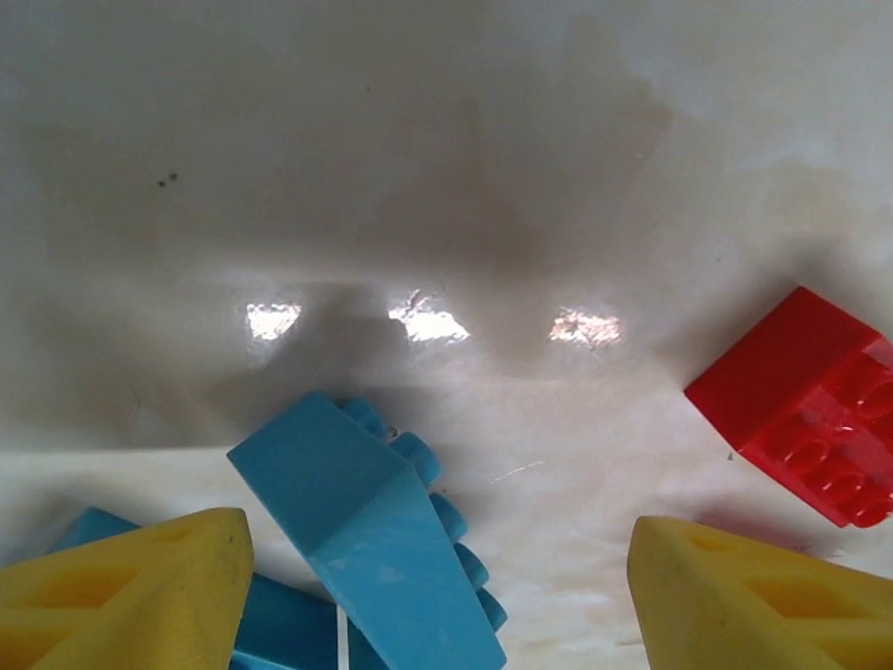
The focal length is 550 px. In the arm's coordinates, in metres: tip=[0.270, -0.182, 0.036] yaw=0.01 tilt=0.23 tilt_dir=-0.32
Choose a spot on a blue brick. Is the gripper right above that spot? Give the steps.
Blue brick: at (345, 494)
Spot straight below the gripper: (441, 540)
Error right in the picture ~ -0.015 m
Error up in the picture ~ 0.017 m
Picture right, in the arm's axes = (cos(yaw), sin(yaw)) = (cos(0.01), sin(0.01)) = (1.000, 0.010)
Picture up, in the arm's axes = (-sin(yaw), cos(yaw)) = (-0.010, 1.000)
Move = error right * picture right + error up * picture up = -0.015 * (1.000, 0.010) + 0.017 * (-0.010, 1.000) = (-0.015, 0.017) m
Goal = tip + move = (0.270, -0.182) + (-0.015, 0.017) = (0.255, -0.165) m
Distance to move = sqrt((-0.015)**2 + 0.017**2) = 0.023 m
Lined up (within 0.02 m)? 0.023 >= 0.02, so no
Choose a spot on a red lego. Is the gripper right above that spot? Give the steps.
Red lego: at (798, 397)
Spot straight below the gripper: (441, 540)
Error right in the picture ~ 0.068 m
Error up in the picture ~ 0.018 m
Picture right, in the arm's axes = (cos(yaw), sin(yaw)) = (cos(0.01), sin(0.01)) = (1.000, 0.010)
Picture up, in the arm's axes = (-sin(yaw), cos(yaw)) = (-0.010, 1.000)
Move = error right * picture right + error up * picture up = 0.068 * (1.000, 0.010) + 0.018 * (-0.010, 1.000) = (0.068, 0.019) m
Goal = tip + move = (0.270, -0.182) + (0.068, 0.019) = (0.338, -0.163) m
Distance to move = sqrt(0.068**2 + 0.019**2) = 0.071 m
Lined up (within 0.02 m)? 0.071 >= 0.02, so no
